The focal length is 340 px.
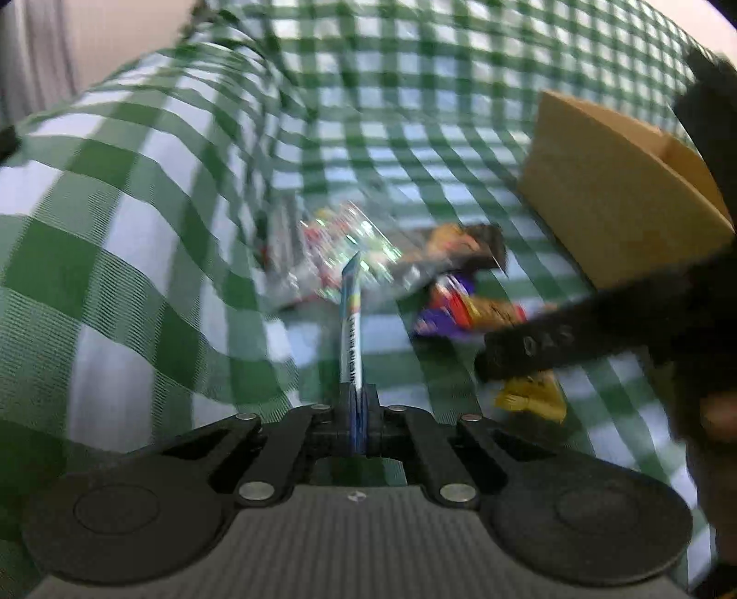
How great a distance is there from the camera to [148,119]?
0.470ft

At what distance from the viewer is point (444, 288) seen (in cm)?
24.1

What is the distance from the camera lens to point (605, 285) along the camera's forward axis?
25.4 centimetres

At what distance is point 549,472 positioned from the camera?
6.2 cm

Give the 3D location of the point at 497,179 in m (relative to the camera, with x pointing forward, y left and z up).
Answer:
(0.399, -0.178, 0.169)

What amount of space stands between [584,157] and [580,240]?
0.271 ft

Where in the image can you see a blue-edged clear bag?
[351, 318]

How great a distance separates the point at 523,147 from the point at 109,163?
0.56 m

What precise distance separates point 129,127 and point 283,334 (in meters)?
0.17

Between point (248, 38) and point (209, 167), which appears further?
point (248, 38)

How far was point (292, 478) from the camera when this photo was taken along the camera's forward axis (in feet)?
0.22

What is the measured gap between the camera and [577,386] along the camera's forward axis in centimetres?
20.4

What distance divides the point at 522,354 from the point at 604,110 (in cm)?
40.9

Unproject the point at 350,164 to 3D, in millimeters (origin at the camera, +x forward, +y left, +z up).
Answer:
(412, 13, 184)

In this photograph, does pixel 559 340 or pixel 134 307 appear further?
pixel 559 340

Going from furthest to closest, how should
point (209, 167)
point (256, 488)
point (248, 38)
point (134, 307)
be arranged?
1. point (248, 38)
2. point (209, 167)
3. point (134, 307)
4. point (256, 488)

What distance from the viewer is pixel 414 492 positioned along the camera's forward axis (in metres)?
0.06

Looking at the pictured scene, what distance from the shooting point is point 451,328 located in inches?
8.71
